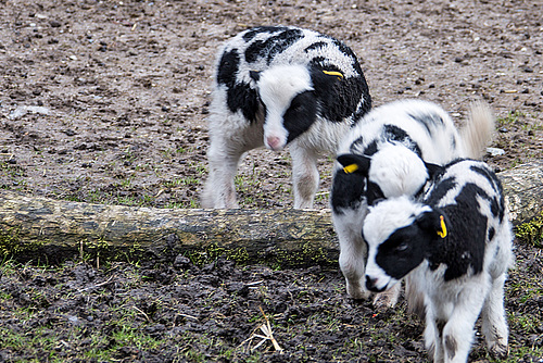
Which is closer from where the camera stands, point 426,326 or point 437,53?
point 426,326

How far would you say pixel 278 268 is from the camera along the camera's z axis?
11222 millimetres

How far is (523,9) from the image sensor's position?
947 inches

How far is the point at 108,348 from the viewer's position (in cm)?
916

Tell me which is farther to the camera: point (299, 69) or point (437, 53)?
point (437, 53)

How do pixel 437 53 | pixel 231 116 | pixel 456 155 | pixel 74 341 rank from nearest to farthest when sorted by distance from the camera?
pixel 74 341
pixel 456 155
pixel 231 116
pixel 437 53

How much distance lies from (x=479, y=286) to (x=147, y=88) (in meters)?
10.8

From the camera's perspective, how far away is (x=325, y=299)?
10706mm

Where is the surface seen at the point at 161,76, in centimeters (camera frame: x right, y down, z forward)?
(-135, -129, 1957)

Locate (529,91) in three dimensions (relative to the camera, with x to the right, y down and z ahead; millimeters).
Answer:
(3048, -1059, 18774)

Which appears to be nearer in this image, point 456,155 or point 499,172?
point 456,155

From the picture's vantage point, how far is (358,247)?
10207 mm

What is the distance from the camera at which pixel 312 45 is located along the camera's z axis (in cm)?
1267

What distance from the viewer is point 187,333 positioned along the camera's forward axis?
955 centimetres

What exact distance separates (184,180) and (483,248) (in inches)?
251

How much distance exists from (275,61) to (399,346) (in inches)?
144

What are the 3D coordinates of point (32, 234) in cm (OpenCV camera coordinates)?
(-160, 35, 1069)

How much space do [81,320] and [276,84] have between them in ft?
9.07

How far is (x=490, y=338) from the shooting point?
9.50 m

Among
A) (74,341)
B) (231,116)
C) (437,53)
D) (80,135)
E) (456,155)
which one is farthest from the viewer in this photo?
(437,53)

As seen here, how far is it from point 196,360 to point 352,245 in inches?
61.3

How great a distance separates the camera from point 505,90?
18810 mm

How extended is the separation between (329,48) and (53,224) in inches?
116
